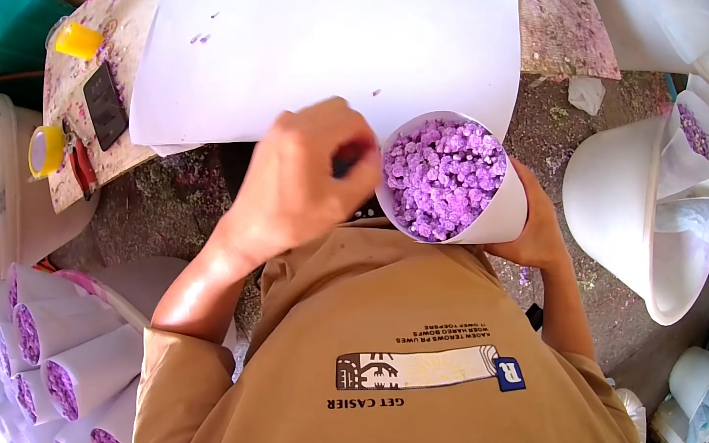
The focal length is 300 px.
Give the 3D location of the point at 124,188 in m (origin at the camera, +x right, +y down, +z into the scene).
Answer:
(-0.997, -0.174, 1.027)

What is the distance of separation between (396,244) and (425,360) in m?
0.141

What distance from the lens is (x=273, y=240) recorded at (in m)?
0.199

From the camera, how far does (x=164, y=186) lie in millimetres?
946

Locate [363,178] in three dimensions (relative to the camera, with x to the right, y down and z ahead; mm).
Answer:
(6, -30, 210)

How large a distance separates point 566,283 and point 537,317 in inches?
3.61

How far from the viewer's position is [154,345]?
0.770ft

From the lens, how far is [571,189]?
37.78 inches

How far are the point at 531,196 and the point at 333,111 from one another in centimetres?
23.9

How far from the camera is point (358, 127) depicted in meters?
0.211

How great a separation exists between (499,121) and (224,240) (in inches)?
16.32

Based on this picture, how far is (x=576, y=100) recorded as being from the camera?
0.973m

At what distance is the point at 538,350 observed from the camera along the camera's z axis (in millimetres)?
201

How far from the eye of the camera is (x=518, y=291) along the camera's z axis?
113.6 cm

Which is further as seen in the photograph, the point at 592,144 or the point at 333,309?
the point at 592,144

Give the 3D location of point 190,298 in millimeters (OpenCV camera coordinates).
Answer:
(-142, 63, 226)

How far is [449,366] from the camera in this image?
0.186 m

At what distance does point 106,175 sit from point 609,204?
138.3 cm

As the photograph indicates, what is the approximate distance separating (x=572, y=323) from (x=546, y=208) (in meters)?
0.165
